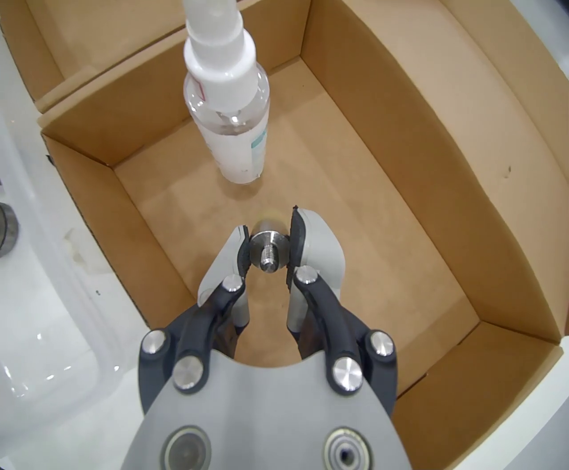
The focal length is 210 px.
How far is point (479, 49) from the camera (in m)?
0.21
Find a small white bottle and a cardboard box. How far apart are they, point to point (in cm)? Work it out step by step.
Small white bottle: pixel (226, 85), depth ≈ 7.7 cm
Cardboard box: pixel (398, 132), depth ≈ 16.1 cm
Offset in the image plane ≈ 11.5 cm
Depth offset = 16.1 − 7.7 = 8.4 cm
Straight-line distance = √(offset in the image plane² + depth offset²) = √(11.5² + 8.4²) = 14.2 cm
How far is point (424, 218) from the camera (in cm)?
18.5
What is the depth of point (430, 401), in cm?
15.7
